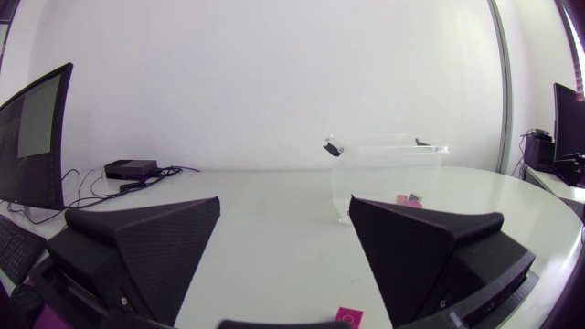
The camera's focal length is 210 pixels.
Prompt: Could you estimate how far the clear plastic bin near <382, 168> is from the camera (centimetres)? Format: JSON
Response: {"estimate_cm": 39.6}

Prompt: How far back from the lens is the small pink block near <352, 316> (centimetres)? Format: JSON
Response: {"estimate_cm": 17.8}

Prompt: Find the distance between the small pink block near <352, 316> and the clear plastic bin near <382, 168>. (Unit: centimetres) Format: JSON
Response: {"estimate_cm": 29.8}

